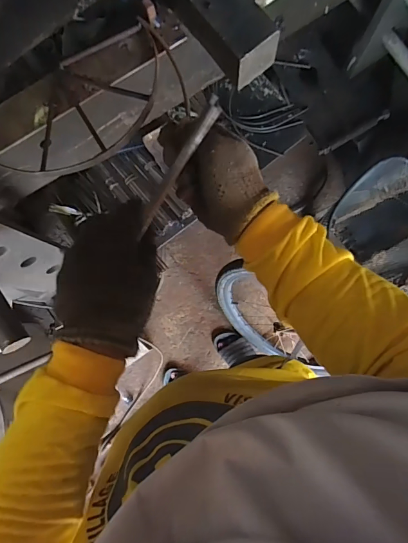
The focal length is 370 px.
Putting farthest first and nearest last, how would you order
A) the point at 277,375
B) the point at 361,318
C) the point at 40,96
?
the point at 277,375, the point at 40,96, the point at 361,318

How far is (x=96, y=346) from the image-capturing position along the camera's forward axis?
294 millimetres

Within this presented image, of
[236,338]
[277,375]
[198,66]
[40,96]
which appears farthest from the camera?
[236,338]

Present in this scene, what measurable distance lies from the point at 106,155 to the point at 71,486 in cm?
32.1

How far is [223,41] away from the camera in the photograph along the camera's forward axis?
0.376 metres

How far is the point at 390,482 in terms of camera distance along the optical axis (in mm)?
173

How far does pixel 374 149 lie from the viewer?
1118mm

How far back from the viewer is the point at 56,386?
11.07 inches

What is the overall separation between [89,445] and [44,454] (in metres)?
0.038

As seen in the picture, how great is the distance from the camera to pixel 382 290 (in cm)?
33.5

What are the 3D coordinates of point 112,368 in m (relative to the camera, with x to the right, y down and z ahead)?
(-0.076, 0.081, 0.299)

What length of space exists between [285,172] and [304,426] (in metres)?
1.235

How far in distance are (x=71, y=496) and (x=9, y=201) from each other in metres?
0.464

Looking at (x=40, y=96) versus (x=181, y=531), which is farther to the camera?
(x=40, y=96)

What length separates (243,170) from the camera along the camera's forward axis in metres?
0.357

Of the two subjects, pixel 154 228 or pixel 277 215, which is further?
pixel 154 228

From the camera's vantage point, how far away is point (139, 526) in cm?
19.5

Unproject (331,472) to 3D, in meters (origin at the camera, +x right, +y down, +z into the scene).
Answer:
(0.067, 0.107, 0.191)

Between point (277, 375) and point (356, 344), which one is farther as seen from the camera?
point (277, 375)

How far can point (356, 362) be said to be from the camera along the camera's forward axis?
1.088 ft

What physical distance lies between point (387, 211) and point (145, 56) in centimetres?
89.0

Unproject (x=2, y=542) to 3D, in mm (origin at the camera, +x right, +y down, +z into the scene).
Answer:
(-143, 193, 247)

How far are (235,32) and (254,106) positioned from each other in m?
0.677
